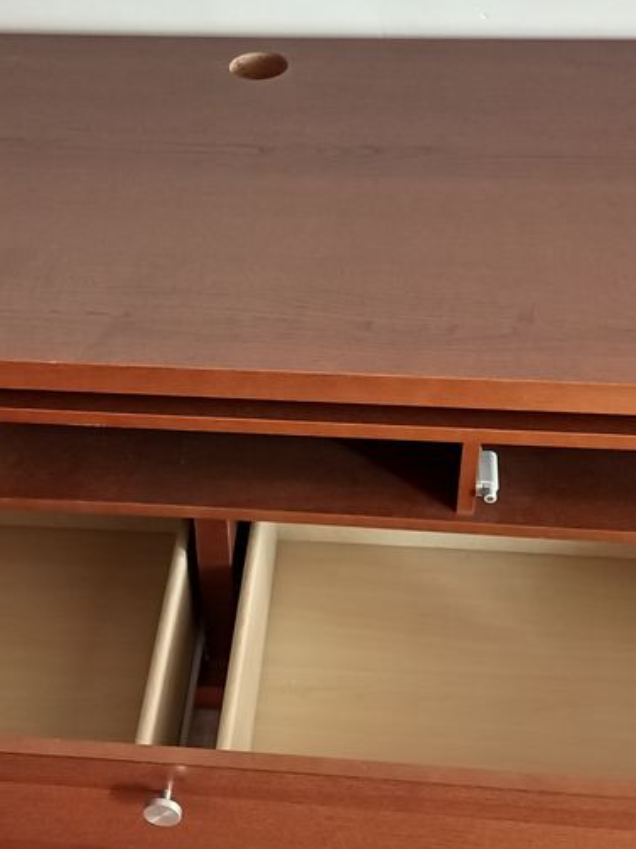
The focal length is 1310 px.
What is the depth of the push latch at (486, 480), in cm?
122.5
